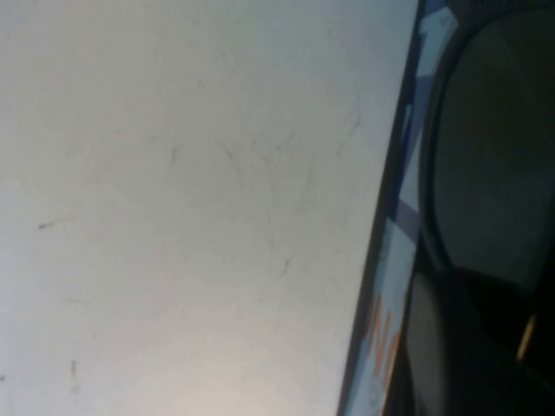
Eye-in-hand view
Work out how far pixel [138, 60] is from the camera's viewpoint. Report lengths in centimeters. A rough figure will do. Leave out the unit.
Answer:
15
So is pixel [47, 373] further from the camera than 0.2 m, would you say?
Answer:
no
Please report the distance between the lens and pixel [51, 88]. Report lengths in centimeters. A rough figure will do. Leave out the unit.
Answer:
15
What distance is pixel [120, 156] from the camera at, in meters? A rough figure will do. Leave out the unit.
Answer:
0.16
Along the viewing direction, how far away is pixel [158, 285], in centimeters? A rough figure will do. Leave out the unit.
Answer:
16
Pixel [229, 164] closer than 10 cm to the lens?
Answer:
no
